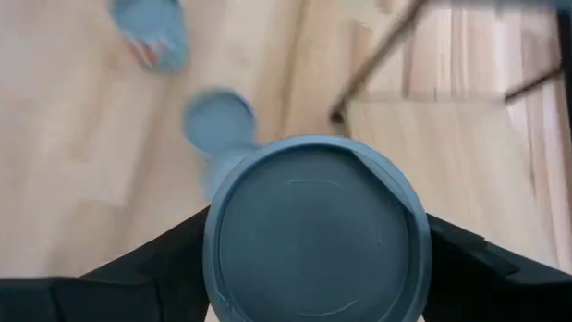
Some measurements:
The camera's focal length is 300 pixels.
**In this picture, how far from the camera is the can at 318,240 (cm)? Leave out the unit.**
8.7

**Camera-to-point 265,36 range (cm)? Leave out the unit.**
35.6

**point 148,121 further from lens than point 255,257
Write 1 for yes and 0 for no.**
1

**In this photo, does point 69,164 lie less than 20 cm from the point the shot was taken from? Write 1 for yes and 0 for no.**
0

**Check if point 115,313 is closer to camera than point 555,154. Write 1 for yes and 0 for no.**
1

**Give the depth of point 129,257 relative to the camera. Measure in cm. Leave out the unit.**
6.6

